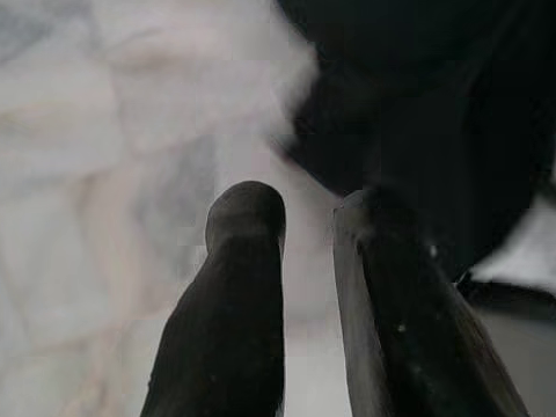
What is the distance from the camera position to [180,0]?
0.779 metres

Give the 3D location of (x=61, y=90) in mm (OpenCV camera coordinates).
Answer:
(-367, -199, 780)

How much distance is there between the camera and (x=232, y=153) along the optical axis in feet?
2.397

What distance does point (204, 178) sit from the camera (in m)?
0.729

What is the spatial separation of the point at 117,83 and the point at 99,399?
500 mm

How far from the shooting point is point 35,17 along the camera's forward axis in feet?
2.623

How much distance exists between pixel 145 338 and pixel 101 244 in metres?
0.161

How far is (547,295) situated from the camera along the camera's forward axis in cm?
30.5

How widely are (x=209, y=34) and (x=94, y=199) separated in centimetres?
33.0

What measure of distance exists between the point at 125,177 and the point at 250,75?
0.850ft

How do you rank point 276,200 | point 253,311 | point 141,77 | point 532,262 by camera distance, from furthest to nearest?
point 141,77
point 532,262
point 276,200
point 253,311

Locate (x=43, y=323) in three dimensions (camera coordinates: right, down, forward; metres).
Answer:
(-0.366, 0.181, 0.728)

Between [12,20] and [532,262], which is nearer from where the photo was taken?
[532,262]

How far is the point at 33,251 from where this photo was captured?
745 mm

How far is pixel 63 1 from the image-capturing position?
0.798 meters

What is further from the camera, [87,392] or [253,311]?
[87,392]

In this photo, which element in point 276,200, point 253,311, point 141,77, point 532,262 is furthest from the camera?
point 141,77

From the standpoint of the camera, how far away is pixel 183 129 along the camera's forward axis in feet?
2.438

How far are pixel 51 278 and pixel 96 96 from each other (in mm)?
305

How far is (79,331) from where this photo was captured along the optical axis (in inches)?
28.40

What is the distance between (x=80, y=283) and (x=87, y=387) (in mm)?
157

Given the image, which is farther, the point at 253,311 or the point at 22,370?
the point at 22,370

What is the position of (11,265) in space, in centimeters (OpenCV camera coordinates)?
(-43.1, 9.3, 74.7)
